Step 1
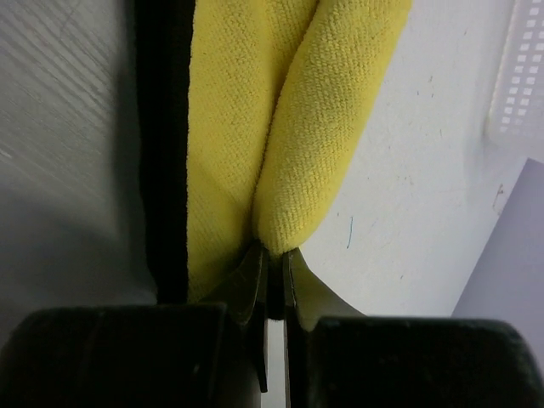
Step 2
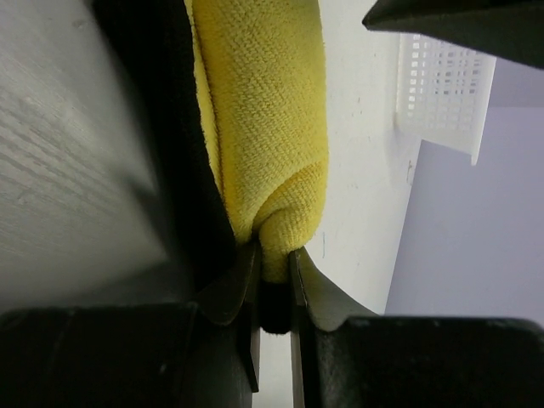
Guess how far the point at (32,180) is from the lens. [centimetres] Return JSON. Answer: {"answer_cm": 7.9}
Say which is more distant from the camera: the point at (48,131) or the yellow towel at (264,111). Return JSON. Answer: {"answer": "yellow towel at (264,111)"}
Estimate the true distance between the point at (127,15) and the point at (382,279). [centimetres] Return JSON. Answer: {"answer_cm": 54.1}
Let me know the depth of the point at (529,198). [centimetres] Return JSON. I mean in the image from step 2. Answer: {"answer_cm": 69.7}
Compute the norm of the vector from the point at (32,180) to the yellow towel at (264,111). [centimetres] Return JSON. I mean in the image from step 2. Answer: {"answer_cm": 6.9}
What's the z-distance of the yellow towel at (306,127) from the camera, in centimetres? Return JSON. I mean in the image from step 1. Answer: {"answer_cm": 13.2}
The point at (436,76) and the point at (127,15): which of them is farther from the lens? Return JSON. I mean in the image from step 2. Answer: {"answer": "point at (436,76)"}
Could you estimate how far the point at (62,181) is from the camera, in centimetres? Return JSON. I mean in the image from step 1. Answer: {"answer_cm": 9.9}
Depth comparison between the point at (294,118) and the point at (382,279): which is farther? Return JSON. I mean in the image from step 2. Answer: {"answer": "point at (382,279)"}
